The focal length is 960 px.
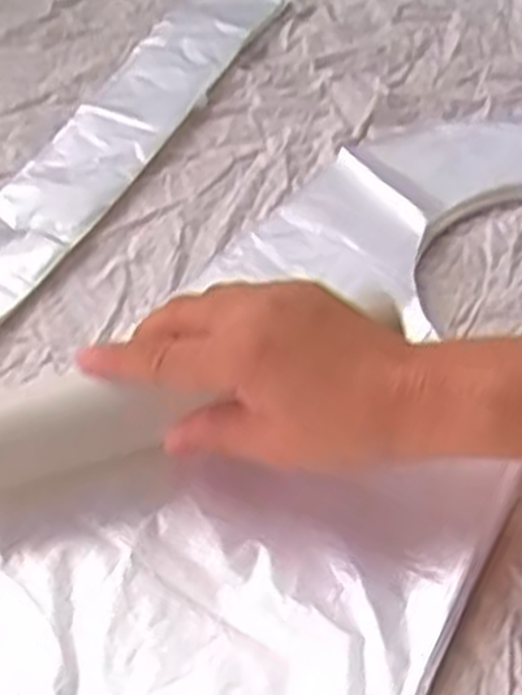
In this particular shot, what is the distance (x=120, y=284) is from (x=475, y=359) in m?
0.210

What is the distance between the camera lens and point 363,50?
2.108ft

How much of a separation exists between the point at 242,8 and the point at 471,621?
0.456 metres

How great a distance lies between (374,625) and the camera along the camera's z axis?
1.178ft

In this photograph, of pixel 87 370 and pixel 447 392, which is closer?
pixel 447 392

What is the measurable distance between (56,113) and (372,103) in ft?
0.627

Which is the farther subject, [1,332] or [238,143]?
[238,143]

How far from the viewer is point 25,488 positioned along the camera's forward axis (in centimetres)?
39.8

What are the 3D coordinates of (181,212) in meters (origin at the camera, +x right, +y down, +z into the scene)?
(-0.043, -0.073, 0.539)

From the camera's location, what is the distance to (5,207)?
1.706 feet

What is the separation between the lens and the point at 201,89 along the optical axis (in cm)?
60.5

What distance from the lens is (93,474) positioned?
0.403 meters

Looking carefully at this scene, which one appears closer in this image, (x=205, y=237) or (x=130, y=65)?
(x=205, y=237)

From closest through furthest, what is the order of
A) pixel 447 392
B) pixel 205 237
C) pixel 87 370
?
pixel 447 392
pixel 87 370
pixel 205 237

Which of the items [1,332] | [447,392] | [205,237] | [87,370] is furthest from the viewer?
[205,237]

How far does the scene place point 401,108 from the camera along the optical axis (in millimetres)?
601

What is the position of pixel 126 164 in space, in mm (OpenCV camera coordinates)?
(-75, -102, 554)

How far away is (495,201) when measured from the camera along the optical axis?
543 mm

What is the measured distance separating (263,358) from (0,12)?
0.427m

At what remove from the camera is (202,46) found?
0.631 m

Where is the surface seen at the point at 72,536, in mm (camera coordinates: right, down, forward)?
(-78, 78, 391)

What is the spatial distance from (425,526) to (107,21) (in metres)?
0.441

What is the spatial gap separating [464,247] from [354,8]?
0.803ft
